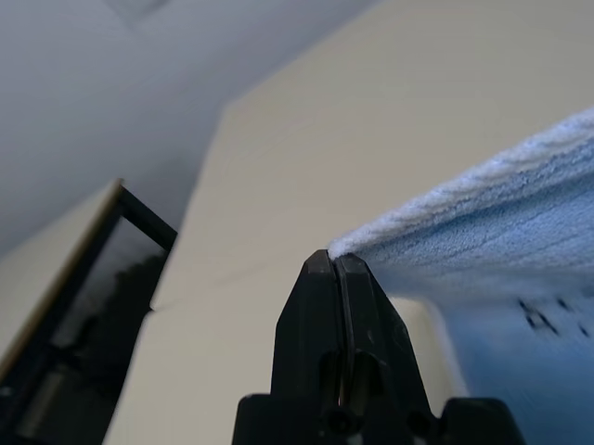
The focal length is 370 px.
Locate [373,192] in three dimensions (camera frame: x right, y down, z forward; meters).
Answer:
(0.077, -0.034, 0.368)

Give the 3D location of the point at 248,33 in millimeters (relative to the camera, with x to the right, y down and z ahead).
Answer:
(-142, -558, 1053)

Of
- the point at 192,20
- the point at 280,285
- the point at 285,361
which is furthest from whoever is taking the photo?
the point at 192,20

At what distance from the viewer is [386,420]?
2.36 inches

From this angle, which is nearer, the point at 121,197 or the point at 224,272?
the point at 224,272

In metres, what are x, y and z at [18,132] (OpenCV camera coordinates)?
(-1.001, -0.337, 1.297)

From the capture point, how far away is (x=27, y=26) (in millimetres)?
1079

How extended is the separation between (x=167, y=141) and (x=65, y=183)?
0.49m

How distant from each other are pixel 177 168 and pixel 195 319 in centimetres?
111.0

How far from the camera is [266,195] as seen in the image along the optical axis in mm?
497

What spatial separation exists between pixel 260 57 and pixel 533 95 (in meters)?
0.92

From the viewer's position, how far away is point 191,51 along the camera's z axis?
110.7cm

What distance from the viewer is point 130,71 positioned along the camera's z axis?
3.809ft

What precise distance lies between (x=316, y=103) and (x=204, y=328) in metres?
0.41

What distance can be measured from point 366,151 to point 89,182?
53.64 inches

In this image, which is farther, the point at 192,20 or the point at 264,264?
the point at 192,20

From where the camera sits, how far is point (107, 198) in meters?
1.17

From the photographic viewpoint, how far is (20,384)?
76.7 cm

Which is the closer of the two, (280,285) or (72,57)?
(280,285)

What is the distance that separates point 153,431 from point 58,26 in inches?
48.62

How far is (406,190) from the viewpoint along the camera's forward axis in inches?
13.46

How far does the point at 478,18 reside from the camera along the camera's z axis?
0.48 m

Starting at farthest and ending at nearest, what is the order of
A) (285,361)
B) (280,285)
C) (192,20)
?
(192,20)
(280,285)
(285,361)
